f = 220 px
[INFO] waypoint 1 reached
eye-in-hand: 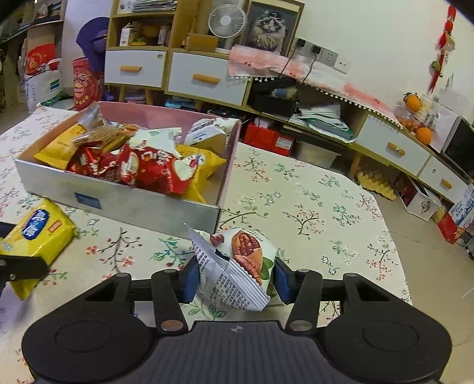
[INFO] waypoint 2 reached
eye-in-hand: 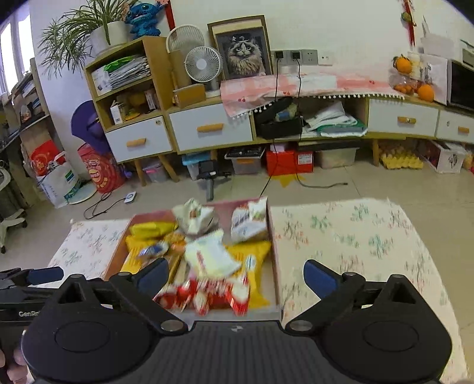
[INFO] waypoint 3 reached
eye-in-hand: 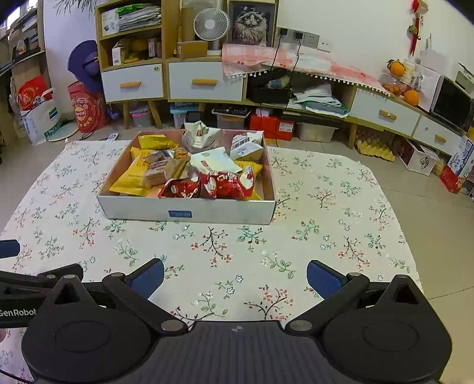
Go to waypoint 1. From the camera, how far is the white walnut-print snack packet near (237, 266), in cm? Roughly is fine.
Around 11 centimeters.
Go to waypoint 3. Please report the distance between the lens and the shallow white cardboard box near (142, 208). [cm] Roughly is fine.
About 28 centimeters.
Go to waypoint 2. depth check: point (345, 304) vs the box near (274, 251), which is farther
I'd go with the box near (274, 251).
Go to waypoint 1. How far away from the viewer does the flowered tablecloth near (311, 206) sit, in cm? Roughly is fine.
27 centimeters or so.
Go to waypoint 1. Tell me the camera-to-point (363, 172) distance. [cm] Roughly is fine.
108 centimeters or so.
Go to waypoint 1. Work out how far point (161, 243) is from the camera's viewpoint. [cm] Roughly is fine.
Roughly 18 centimeters from the viewpoint.
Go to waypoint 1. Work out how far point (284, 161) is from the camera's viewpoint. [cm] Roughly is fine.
Around 34 centimeters.
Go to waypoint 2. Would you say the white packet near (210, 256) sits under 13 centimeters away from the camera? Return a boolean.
False
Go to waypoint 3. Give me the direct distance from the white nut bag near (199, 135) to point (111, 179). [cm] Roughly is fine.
It's about 17 centimeters.
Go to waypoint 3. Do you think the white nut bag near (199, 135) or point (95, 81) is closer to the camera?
The white nut bag near (199, 135) is the nearer one.
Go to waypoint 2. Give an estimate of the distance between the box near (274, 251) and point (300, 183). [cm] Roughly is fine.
Roughly 78 centimeters.
